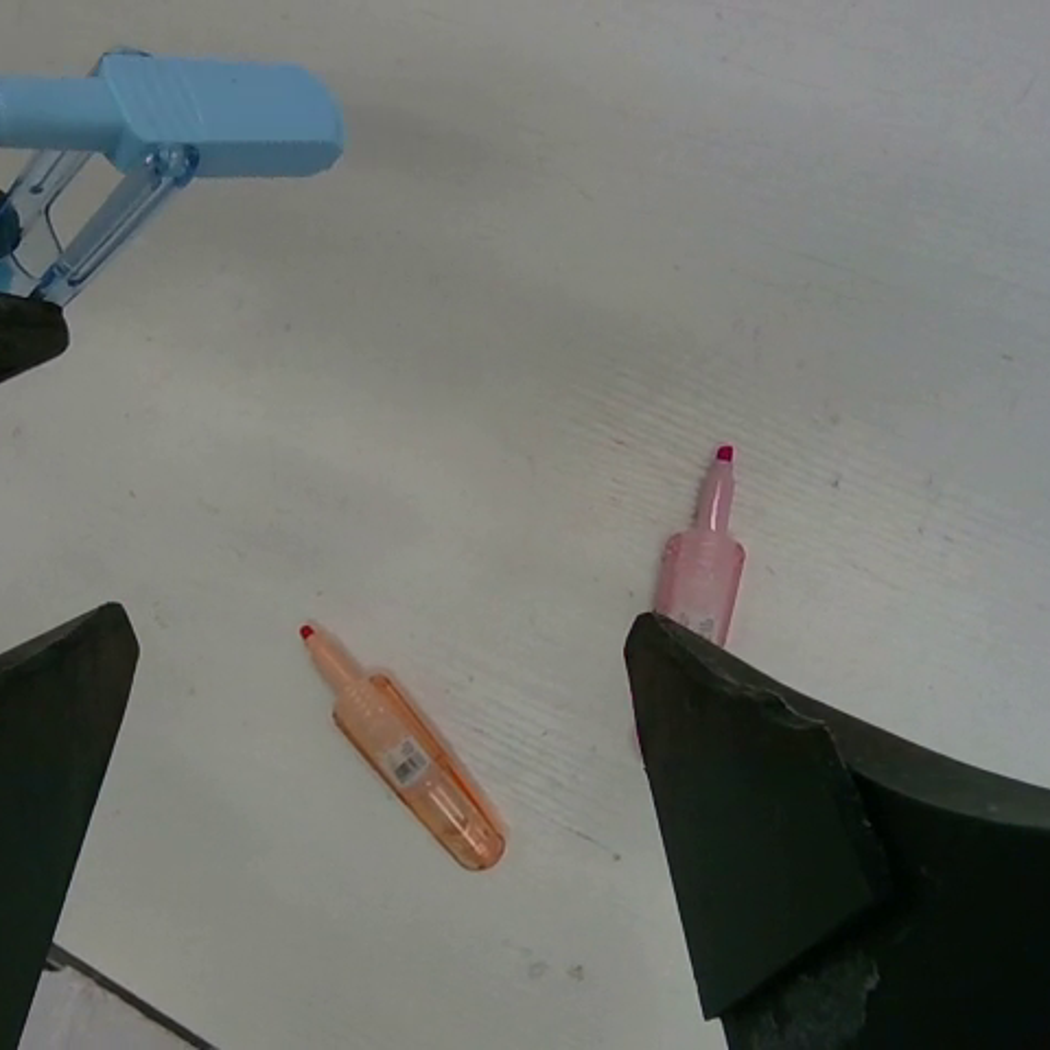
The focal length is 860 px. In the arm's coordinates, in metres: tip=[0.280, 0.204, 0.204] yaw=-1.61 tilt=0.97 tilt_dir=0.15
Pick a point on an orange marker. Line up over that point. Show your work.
Orange marker: pixel (386, 727)
Going straight down, the gripper lands at: (526, 608)
Offset right in the image ≈ -0.052 m
Offset up in the image ≈ -0.046 m
Image right, in the arm's axes = (cos(yaw), sin(yaw)) = (cos(-1.61), sin(-1.61)) = (-0.039, -0.999)
Image up, in the arm's axes = (-sin(yaw), cos(yaw)) = (0.999, -0.039)
Move = offset right × image right + offset up × image up = -0.052 × (-0.039, -0.999) + (-0.046) × (0.999, -0.039) = (-0.044, 0.054) m
New position = tip + move = (0.280, 0.204) + (-0.044, 0.054) = (0.236, 0.258) m
Length of the move = √((-0.044)² + 0.054²) = 0.070 m
Lined up already (within 0.02 m)? 0.070 ≥ 0.02, so no
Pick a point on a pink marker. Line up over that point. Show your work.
Pink marker: pixel (703, 558)
Going straight down, the gripper lands at: (526, 608)
Offset right in the image ≈ 0.064 m
Offset up in the image ≈ 0.019 m
Image right, in the arm's axes = (cos(yaw), sin(yaw)) = (cos(-1.61), sin(-1.61)) = (-0.039, -0.999)
Image up, in the arm's axes = (-sin(yaw), cos(yaw)) = (0.999, -0.039)
Move = offset right × image right + offset up × image up = 0.064 × (-0.039, -0.999) + 0.019 × (0.999, -0.039) = (0.016, -0.065) m
New position = tip + move = (0.280, 0.204) + (0.016, -0.065) = (0.296, 0.139) m
Length of the move = √(0.016² + (-0.065)²) = 0.067 m
Lined up already (within 0.02 m)? 0.067 ≥ 0.02, so no
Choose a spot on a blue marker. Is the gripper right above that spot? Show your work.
Blue marker: pixel (173, 121)
Going straight down, the gripper lands at: (526, 608)
Offset right in the image ≈ -0.035 m
Offset up in the image ≈ 0.091 m
Image right, in the arm's axes = (cos(yaw), sin(yaw)) = (cos(-1.61), sin(-1.61)) = (-0.039, -0.999)
Image up, in the arm's axes = (-sin(yaw), cos(yaw)) = (0.999, -0.039)
Move = offset right × image right + offset up × image up = -0.035 × (-0.039, -0.999) + 0.091 × (0.999, -0.039) = (0.092, 0.031) m
New position = tip + move = (0.280, 0.204) + (0.092, 0.031) = (0.372, 0.235) m
Length of the move = √(0.092² + 0.031²) = 0.097 m
Lined up (within 0.02 m)? 0.097 ≥ 0.02, so no
